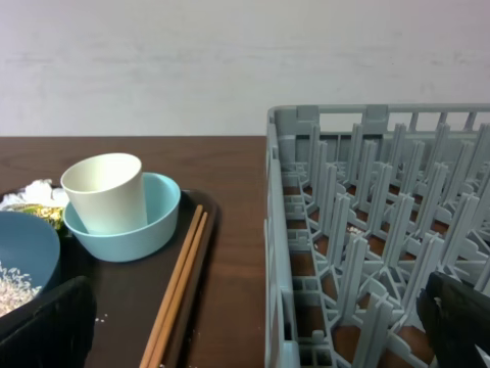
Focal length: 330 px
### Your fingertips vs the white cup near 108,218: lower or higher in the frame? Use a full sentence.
The fingertips are lower in the frame.

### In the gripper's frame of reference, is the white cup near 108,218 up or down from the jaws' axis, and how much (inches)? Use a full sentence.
The up/down move of the end effector in its own frame that lines it up with the white cup near 108,218 is 3.5 inches down.

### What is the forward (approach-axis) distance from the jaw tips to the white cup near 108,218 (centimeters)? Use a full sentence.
To be level with the white cup near 108,218, the gripper must still advance 19.6 centimeters.

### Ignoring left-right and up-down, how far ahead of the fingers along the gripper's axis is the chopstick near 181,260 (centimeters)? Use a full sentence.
In the gripper's forward direction, the gap from the tips to the chopstick near 181,260 measures 20.0 centimeters.

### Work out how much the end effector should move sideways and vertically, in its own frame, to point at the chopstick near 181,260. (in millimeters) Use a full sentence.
To line the gripper up with the chopstick near 181,260 in its own frame, it should move 73 millimeters left and 139 millimeters down.

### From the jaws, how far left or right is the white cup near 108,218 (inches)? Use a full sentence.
The side offset from the fingertips to the white cup near 108,218 works out to 5.4 inches left.

